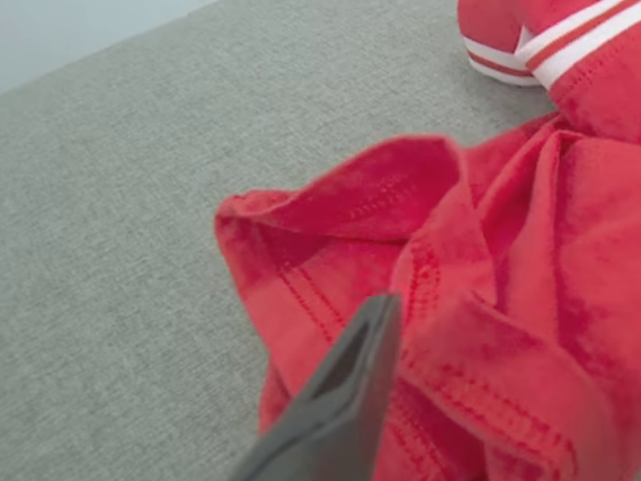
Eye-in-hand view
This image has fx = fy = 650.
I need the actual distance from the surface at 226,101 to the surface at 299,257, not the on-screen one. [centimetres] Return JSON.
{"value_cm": 13}
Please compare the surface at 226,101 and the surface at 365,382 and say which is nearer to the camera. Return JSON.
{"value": "surface at 365,382"}
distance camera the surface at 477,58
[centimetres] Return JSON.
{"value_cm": 24}
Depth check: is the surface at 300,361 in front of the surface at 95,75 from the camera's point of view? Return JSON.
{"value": true}
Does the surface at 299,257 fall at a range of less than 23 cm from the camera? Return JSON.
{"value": true}
